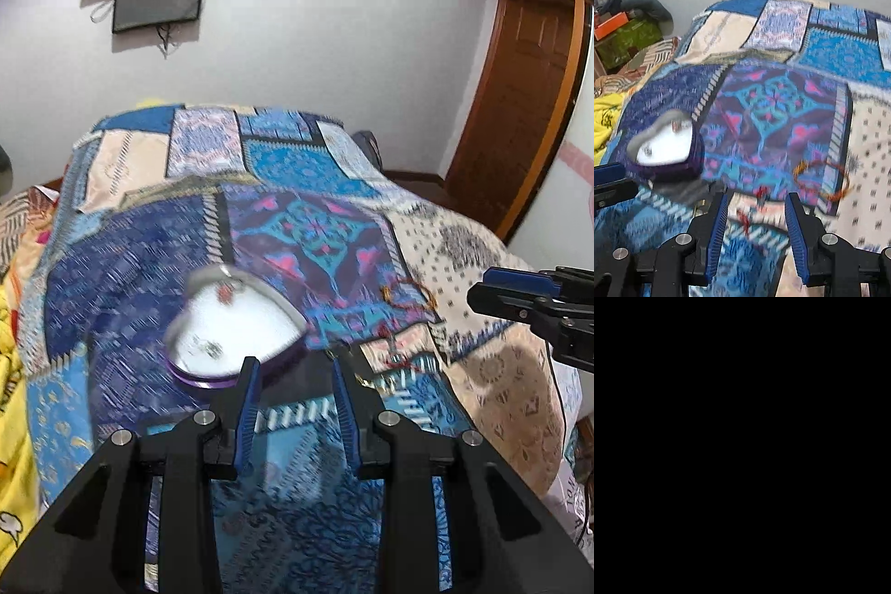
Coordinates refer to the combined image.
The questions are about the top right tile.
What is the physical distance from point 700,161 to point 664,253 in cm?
18.4

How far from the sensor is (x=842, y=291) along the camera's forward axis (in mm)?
48

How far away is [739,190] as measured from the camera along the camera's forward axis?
229mm

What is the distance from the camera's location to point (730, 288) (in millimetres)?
153

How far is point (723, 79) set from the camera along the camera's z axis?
1.082 ft

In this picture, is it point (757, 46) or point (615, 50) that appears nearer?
point (757, 46)

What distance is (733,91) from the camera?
0.309 metres

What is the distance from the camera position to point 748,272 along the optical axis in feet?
0.536

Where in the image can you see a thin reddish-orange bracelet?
[823,177]

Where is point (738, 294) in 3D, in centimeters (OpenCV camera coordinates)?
(-0.6, 12.4, 15.0)

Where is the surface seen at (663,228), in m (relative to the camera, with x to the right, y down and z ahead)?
(-0.085, 0.085, 0.205)

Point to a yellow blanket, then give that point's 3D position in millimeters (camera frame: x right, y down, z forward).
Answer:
[595,123], at (-413, -70, 486)

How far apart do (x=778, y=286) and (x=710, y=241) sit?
0.128 meters

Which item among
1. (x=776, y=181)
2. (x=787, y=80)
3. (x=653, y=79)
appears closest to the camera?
(x=776, y=181)

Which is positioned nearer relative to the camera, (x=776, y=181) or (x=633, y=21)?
(x=776, y=181)

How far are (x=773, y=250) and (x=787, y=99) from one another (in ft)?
0.633

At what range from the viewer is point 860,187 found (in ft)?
0.651

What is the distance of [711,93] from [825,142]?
186 millimetres

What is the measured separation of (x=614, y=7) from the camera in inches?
43.06
